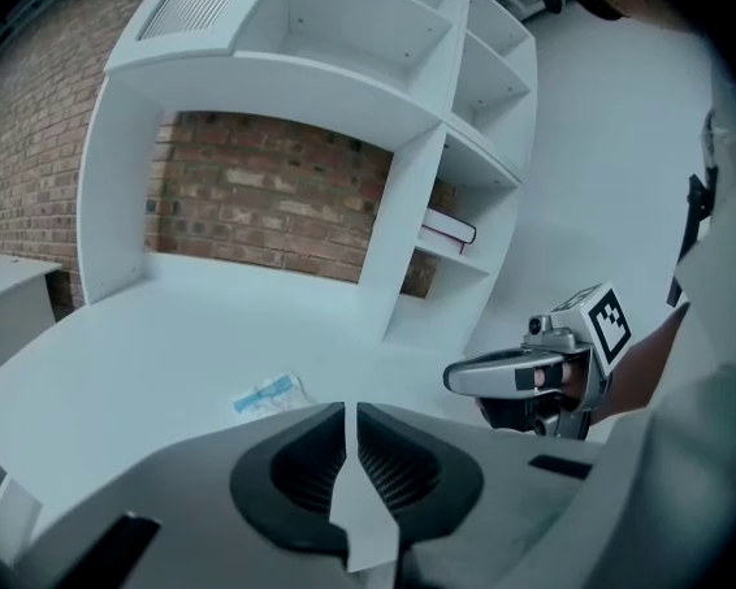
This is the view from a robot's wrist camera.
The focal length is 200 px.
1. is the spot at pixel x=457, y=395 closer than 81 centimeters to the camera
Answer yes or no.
yes
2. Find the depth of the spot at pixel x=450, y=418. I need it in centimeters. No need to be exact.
roughly 29 centimeters
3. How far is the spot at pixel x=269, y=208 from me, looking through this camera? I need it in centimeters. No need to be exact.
roughly 54 centimeters
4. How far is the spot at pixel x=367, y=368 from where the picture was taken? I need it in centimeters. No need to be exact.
roughly 36 centimeters
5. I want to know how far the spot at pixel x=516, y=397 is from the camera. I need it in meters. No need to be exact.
roughly 0.13 meters
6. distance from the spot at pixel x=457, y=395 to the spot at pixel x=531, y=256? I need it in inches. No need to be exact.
roughly 27 inches
